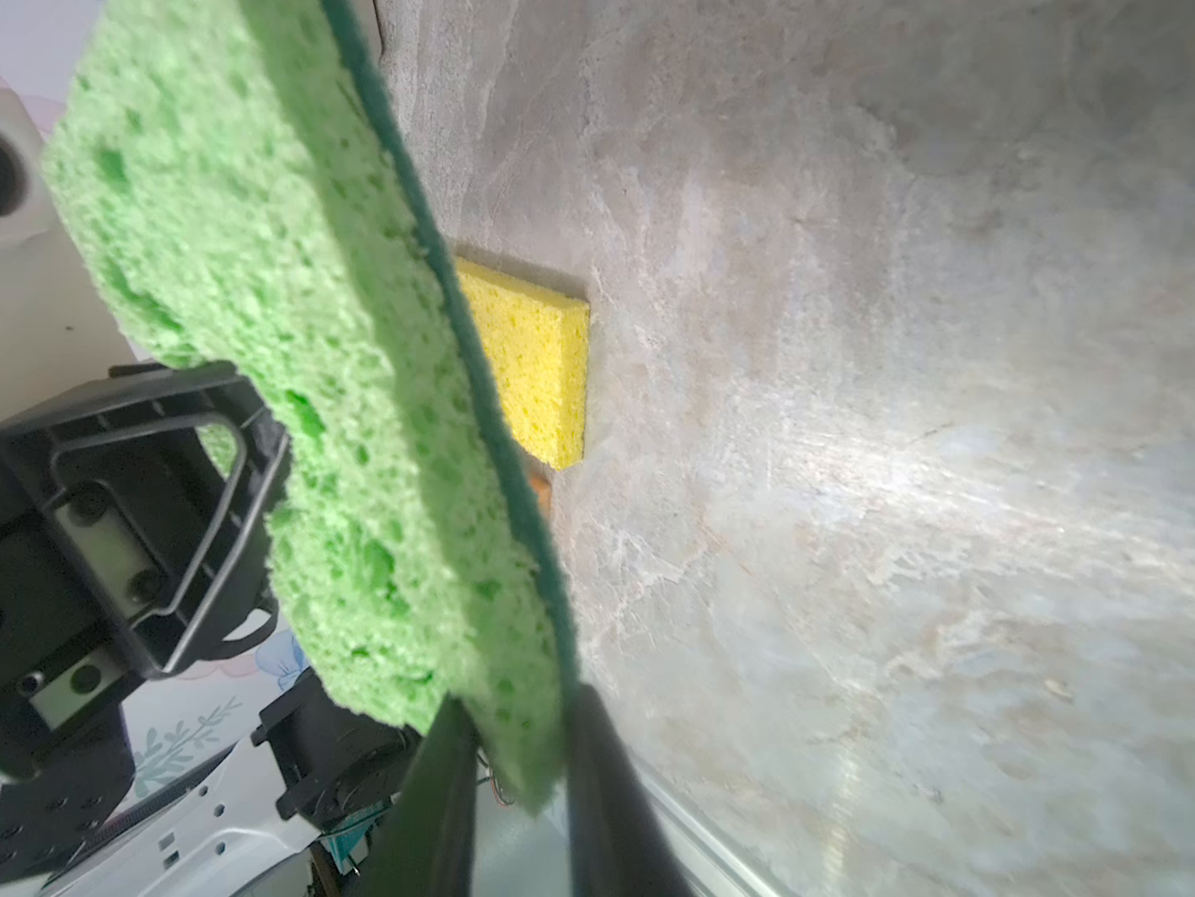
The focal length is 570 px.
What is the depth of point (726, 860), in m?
0.276
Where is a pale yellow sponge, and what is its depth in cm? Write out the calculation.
Position in the image: (527, 319)
Endpoints: (518, 279), (579, 460)
Span in the image = sqrt((579 - 518)**2 + (460 - 279)**2) = 191 px
True span ~ 8.6 cm
Depth = focal length * true span / span in the image = 570 * 8.6 / 191 = 25.7 cm
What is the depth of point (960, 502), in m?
0.155
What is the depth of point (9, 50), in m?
0.450
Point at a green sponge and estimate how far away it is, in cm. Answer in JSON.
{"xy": [229, 171], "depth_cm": 7.0}
